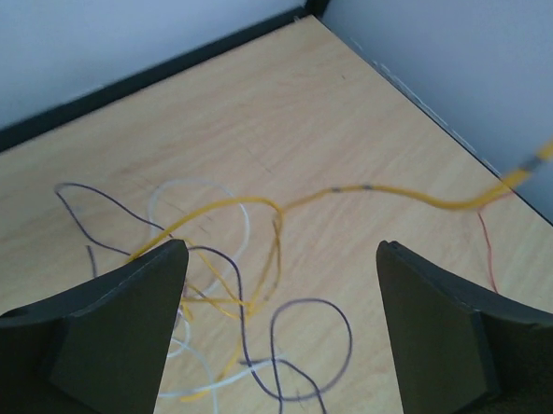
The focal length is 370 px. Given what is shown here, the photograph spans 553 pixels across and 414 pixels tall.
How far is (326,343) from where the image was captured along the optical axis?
32.6 centimetres

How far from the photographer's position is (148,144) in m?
0.366

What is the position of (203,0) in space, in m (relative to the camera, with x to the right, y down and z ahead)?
(-0.086, -0.242, 0.426)

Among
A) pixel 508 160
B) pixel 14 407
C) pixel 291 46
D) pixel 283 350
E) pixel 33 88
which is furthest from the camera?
pixel 508 160

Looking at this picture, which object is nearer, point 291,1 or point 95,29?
point 95,29

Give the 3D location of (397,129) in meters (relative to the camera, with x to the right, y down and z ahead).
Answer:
(0.162, -0.105, 0.490)

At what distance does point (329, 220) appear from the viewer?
1.274ft

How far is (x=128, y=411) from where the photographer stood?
8.8 cm

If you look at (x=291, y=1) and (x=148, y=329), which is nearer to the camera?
(x=148, y=329)

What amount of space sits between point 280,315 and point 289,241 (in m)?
0.073

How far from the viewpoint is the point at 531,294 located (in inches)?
16.75

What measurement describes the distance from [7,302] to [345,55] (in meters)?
0.494

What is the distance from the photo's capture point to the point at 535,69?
0.474 meters

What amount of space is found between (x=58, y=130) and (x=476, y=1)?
0.524m

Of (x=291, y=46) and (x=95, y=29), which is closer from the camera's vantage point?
(x=95, y=29)

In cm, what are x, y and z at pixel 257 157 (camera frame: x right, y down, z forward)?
(-2.1, -5.4, 39.8)

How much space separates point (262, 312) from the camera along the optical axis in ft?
1.054

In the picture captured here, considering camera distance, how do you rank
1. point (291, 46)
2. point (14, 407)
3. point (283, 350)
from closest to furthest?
1. point (14, 407)
2. point (283, 350)
3. point (291, 46)

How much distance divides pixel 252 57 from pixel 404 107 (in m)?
0.222

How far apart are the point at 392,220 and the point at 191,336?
0.250 m

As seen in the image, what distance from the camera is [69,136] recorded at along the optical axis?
0.344 metres

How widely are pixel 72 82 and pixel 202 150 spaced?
0.490ft

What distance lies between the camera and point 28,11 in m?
0.292
